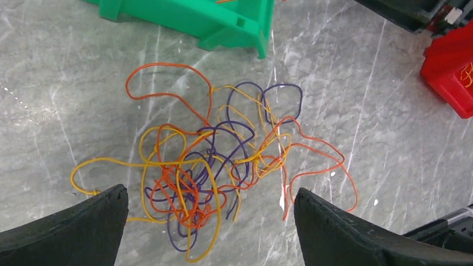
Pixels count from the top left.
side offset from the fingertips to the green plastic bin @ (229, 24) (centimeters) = right: 1.0
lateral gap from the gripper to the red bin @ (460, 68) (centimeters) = right: 32.6
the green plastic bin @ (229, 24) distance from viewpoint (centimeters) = 20.7
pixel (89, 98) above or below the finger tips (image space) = above
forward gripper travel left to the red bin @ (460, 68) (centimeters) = 25.5
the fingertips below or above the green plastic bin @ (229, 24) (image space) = below
